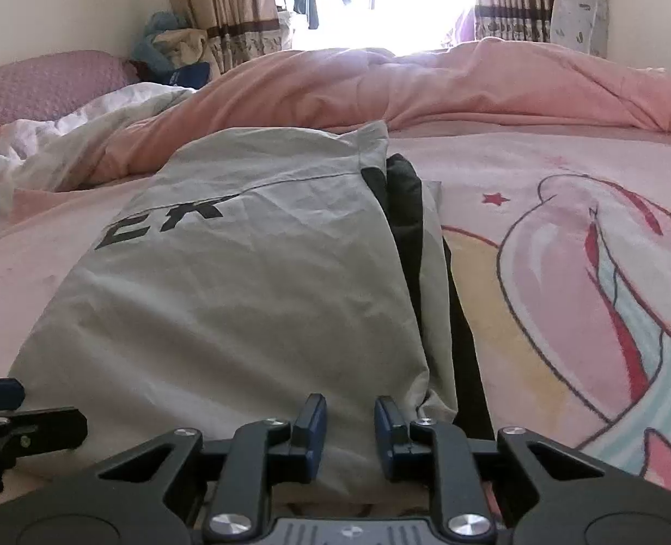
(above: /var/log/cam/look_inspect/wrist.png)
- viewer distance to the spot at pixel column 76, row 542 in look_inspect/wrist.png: 42 mm
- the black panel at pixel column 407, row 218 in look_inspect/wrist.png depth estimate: 241 mm
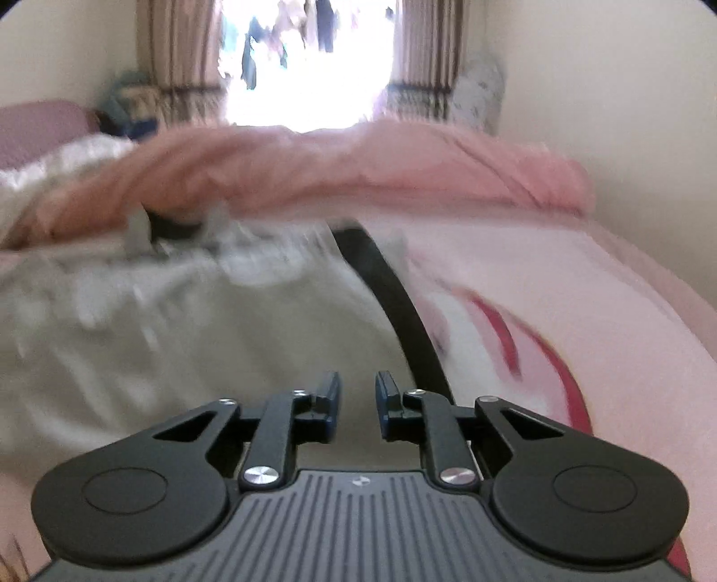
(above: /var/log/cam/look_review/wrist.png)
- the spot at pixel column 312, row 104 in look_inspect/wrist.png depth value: 718 mm
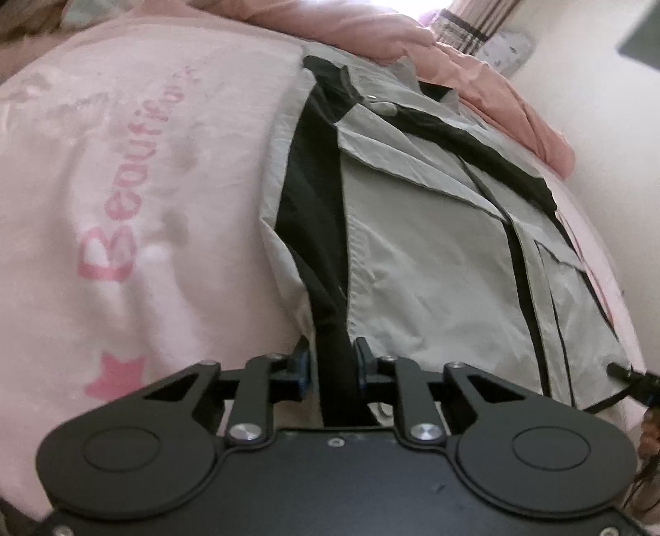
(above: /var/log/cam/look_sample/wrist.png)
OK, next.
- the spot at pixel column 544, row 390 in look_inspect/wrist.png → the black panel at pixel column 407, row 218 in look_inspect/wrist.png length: 126 mm
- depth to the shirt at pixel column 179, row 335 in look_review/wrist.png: 215 mm
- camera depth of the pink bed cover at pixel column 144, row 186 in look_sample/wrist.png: 169 mm
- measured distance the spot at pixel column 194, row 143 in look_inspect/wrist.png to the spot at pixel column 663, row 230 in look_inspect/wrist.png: 494 mm
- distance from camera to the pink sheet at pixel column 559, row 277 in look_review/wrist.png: 375 mm
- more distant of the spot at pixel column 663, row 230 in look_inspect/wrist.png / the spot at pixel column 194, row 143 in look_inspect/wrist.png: the spot at pixel column 194, row 143 in look_inspect/wrist.png
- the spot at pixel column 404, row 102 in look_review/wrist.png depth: 2075 mm
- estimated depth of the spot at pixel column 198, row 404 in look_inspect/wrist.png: 156 mm
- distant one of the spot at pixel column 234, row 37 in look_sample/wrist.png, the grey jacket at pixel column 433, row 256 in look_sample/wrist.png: the spot at pixel column 234, row 37 in look_sample/wrist.png
